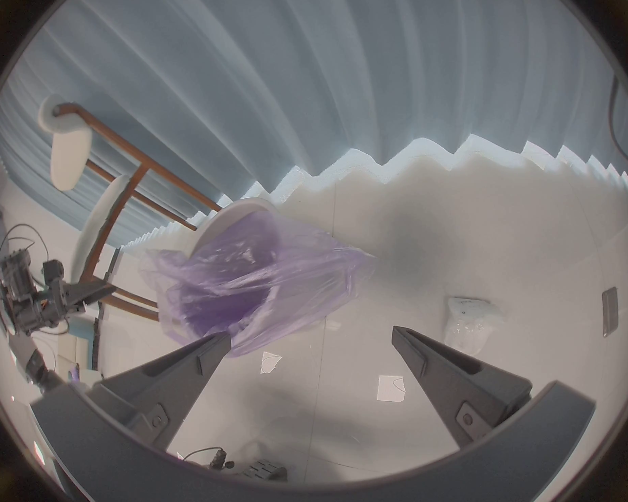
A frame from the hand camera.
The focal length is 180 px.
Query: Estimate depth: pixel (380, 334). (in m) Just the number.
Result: 0.320
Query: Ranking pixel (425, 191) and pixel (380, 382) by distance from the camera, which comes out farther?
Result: pixel (425, 191)
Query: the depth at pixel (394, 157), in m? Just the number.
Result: 0.469
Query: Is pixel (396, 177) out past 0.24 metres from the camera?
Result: Yep
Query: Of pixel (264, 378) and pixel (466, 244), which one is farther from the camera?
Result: pixel (264, 378)
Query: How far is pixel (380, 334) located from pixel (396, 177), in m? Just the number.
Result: 0.404
